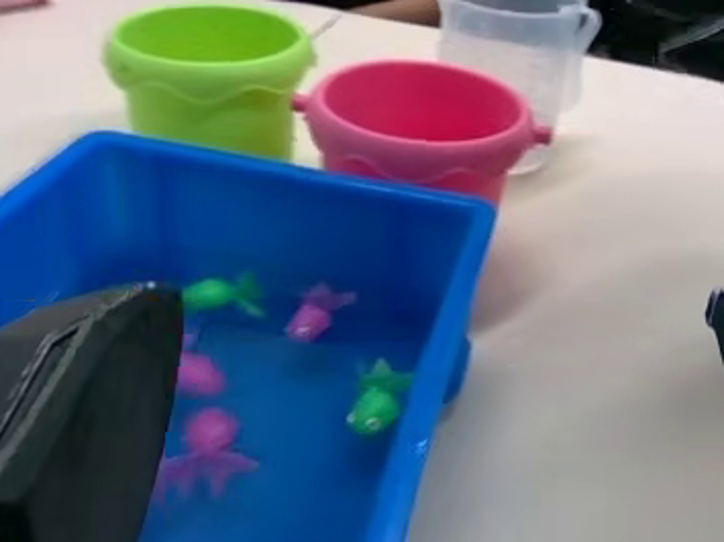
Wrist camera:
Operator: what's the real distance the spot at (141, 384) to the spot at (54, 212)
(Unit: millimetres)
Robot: 272 mm.
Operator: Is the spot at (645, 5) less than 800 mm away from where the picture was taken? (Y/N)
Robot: Y.
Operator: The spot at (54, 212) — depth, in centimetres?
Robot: 33.5 cm.
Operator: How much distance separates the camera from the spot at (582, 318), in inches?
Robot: 15.0 in.
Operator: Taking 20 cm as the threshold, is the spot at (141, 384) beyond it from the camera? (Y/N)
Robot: N.
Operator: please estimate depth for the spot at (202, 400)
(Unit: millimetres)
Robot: 308 mm.
